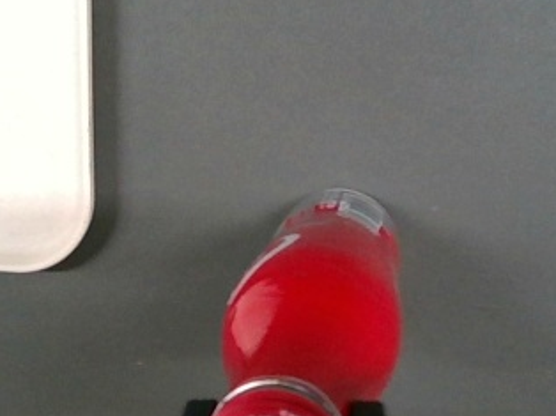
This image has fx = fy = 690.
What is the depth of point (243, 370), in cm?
16.7
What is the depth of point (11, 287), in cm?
31.0
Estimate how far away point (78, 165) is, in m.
0.296
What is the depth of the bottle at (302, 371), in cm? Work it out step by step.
True size: about 4.2 cm
Endpoints: (224, 357), (384, 386)
Apparent size = sqrt((384 - 224)^2 + (386 - 357)^2) = 163 px
Distance = focal length * true size / apparent size = 690 * 4.2 / 163 = 17.8 cm
